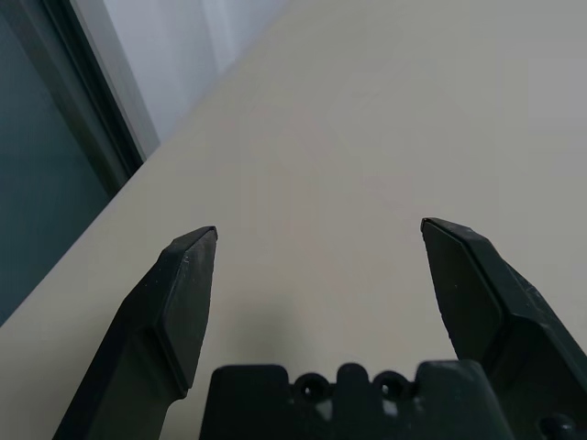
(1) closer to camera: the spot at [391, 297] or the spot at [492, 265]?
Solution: spot at [492, 265]
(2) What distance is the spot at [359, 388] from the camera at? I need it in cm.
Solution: 6.2
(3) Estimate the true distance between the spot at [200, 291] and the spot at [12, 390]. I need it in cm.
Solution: 18.3
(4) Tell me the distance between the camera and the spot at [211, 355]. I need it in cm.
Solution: 21.2
